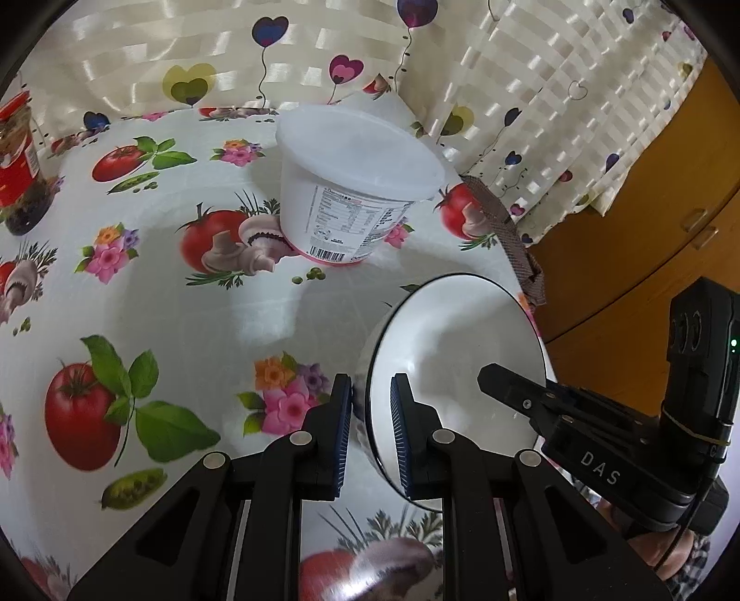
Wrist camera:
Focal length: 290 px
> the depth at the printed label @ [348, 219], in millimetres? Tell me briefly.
In camera coordinates, the printed label @ [348, 219] has a depth of 168mm.
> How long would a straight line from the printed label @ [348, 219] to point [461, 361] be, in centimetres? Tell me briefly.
Taking depth into account, the printed label @ [348, 219] and point [461, 361] are 11.0cm apart.
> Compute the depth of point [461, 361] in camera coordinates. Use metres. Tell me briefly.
Point [461, 361] has a depth from the camera of 0.163m.
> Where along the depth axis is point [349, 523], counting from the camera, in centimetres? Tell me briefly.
Point [349, 523] lies at roughly 13.1cm from the camera.
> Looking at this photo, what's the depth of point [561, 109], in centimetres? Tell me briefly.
From the viewpoint of this photo, point [561, 109] is 40.3cm away.
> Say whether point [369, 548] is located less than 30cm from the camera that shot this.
yes
